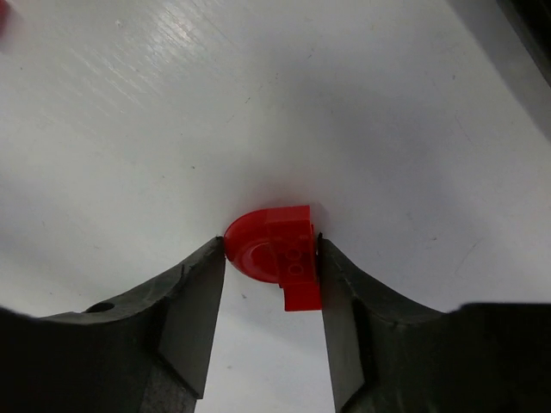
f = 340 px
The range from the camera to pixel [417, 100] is 4.5 inches.
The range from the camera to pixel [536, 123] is 4.5 inches.
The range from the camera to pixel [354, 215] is 5.5 inches.
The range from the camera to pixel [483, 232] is 5.5 inches.
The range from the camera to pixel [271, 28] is 4.1 inches.
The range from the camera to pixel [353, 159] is 5.0 inches.
